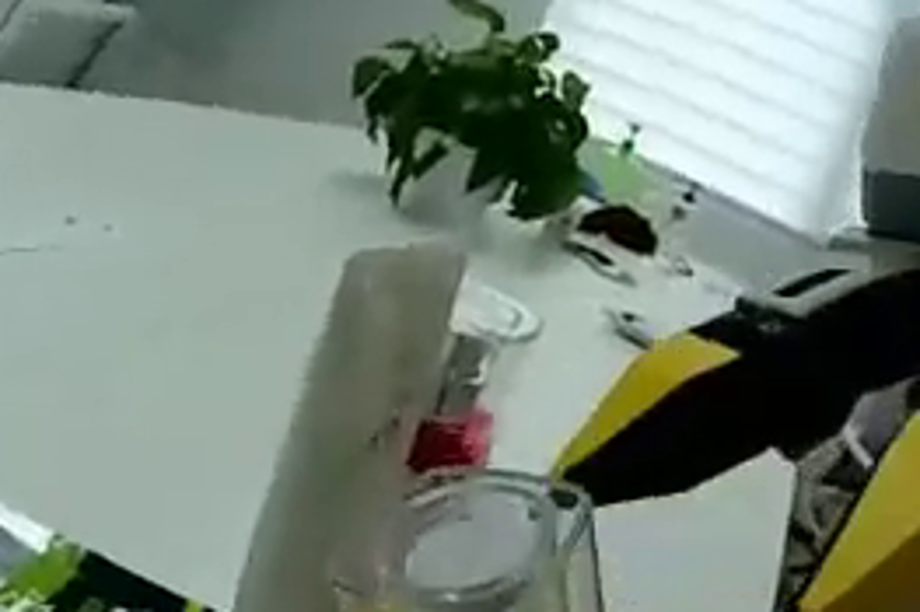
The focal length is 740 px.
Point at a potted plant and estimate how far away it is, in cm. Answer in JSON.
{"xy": [480, 117], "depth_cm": 98.1}
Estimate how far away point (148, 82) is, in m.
3.154
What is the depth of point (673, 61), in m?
2.409
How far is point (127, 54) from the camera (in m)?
3.183
